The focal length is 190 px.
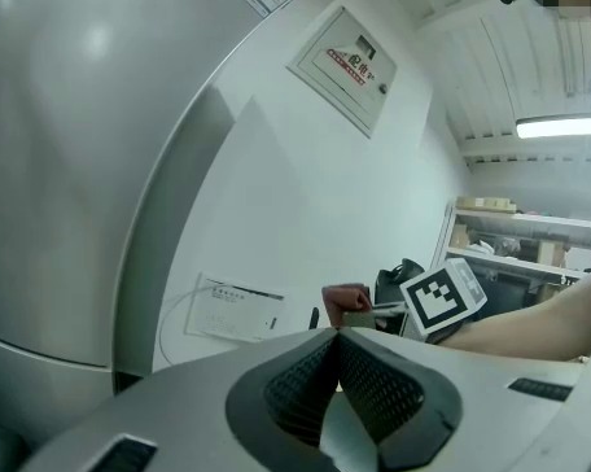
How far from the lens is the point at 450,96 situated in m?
1.28

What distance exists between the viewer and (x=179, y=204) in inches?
26.18

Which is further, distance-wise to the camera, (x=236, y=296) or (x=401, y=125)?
(x=401, y=125)

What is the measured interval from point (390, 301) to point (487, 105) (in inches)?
83.40

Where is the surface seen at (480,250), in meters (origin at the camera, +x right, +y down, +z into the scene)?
(1.688, 0.164, 1.312)

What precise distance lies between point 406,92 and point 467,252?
4.996 feet

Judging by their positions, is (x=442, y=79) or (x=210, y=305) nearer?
(x=210, y=305)

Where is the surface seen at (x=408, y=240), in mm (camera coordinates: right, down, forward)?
(902, 44, 1392)

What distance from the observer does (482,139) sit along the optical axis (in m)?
1.47

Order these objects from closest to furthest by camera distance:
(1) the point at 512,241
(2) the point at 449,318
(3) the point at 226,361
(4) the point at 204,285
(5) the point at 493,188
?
(3) the point at 226,361
(2) the point at 449,318
(4) the point at 204,285
(1) the point at 512,241
(5) the point at 493,188

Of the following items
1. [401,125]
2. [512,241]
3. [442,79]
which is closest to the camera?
[401,125]

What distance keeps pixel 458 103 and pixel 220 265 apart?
2435mm

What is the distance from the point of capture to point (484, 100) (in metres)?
1.07

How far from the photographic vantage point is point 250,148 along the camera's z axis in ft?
2.00

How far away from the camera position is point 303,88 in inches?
24.91

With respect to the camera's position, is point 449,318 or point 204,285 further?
point 204,285

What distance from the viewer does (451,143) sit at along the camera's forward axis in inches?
61.43

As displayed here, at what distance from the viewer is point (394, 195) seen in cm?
92.5

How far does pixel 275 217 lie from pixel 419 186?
4.277 feet

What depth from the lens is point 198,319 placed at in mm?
623

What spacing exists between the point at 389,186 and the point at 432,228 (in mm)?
1050

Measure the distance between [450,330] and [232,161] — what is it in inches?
25.98

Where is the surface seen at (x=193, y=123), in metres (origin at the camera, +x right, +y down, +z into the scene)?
(-0.394, -0.406, 0.652)
